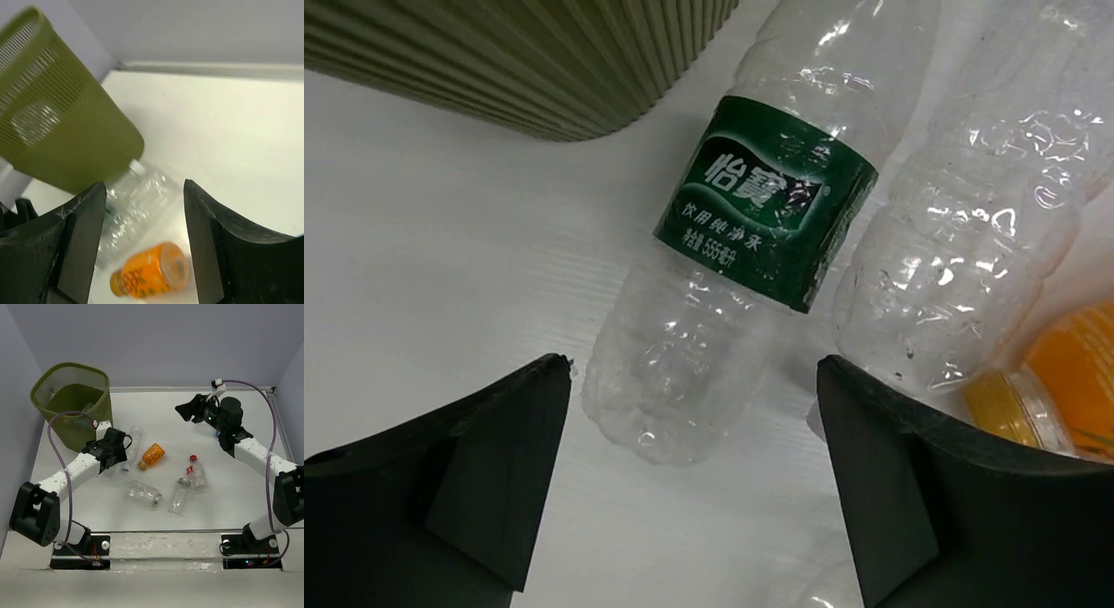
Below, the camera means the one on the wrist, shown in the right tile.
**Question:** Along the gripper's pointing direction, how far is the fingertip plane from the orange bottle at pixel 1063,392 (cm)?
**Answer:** Still 0.7cm.

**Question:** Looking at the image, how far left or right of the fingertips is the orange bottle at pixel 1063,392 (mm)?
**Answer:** Roughly 134mm to the right.

